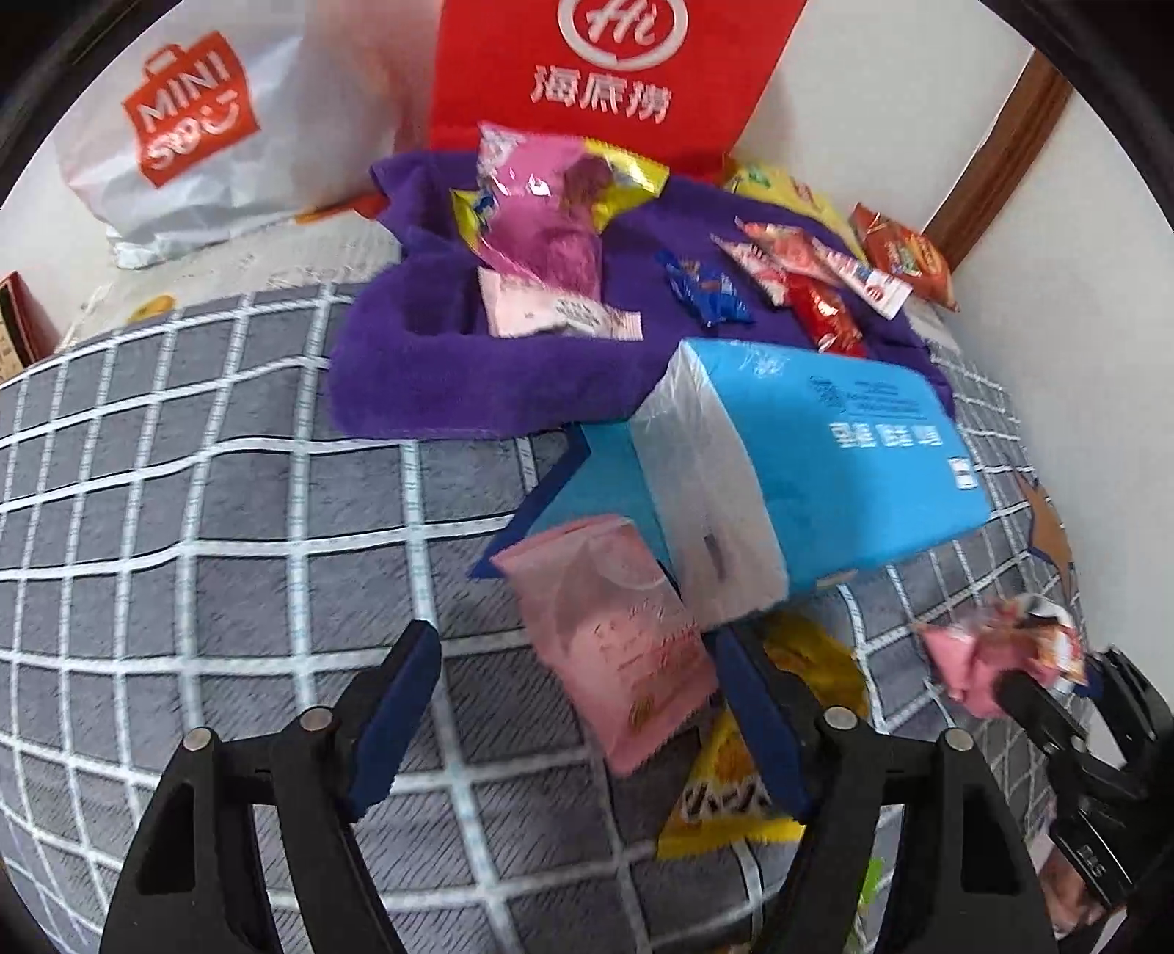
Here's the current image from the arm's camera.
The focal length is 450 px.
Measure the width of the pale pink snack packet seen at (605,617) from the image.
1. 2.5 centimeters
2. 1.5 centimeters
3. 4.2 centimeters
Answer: 3
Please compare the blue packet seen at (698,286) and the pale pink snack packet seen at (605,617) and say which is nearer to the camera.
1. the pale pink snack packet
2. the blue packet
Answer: 1
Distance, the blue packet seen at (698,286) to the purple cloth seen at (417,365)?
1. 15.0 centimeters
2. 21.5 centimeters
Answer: 1
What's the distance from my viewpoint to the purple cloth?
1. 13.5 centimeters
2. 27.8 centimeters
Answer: 1
